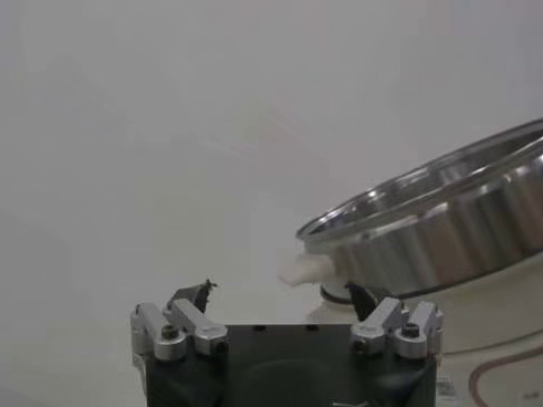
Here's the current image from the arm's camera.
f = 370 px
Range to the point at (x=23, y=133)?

586 mm.

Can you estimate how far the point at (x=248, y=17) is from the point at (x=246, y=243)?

429 mm.

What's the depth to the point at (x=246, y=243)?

667 mm.

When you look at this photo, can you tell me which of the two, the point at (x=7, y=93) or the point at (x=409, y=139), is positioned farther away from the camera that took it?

The point at (x=409, y=139).

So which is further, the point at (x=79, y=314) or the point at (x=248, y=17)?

The point at (x=248, y=17).

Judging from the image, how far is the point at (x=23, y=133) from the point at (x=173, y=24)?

319 mm.

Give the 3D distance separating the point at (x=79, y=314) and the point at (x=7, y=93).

383 mm.

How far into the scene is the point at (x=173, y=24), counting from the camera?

660 mm.

